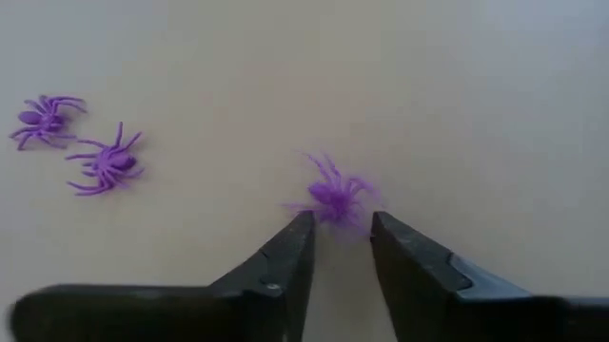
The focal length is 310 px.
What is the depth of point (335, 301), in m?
0.101
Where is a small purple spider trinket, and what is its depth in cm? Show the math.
Position in the image: (337, 208)
Edge pixels: (320, 222), (348, 177)
Size in pixels = sqrt((348 - 320)^2 + (222 - 177)^2) = 53 px
Actual size ≈ 1.9 cm
Depth = focal length * actual size / size in pixels = 310 * 1.9 / 53 = 11.1 cm
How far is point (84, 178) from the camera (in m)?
0.125
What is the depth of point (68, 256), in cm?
11.6
